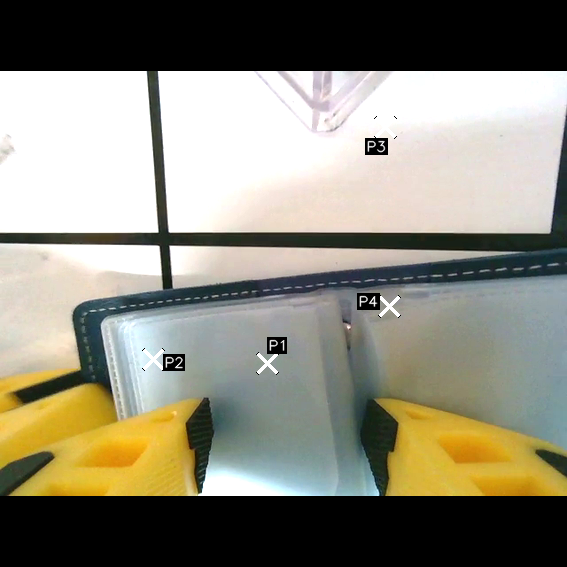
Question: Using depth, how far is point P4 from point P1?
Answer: approximately 3.3 cm

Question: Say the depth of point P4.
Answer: approximately 8.3 cm

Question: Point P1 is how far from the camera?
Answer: approximately 8.9 cm

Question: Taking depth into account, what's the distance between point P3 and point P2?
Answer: approximately 8.4 cm

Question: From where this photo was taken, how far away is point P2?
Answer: approximately 9.7 cm

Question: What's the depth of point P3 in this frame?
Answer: approximately 8.0 cm

